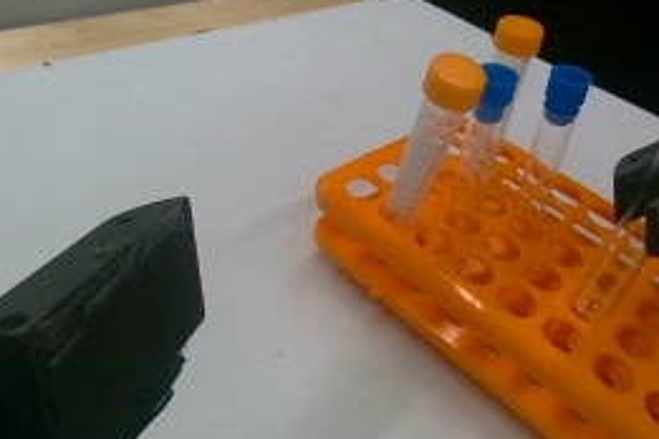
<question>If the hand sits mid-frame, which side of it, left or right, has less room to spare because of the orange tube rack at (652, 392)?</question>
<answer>right</answer>
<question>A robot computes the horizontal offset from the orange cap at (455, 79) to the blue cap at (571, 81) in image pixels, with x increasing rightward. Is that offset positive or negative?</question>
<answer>positive</answer>
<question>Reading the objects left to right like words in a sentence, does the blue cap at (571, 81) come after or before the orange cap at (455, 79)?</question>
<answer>after</answer>
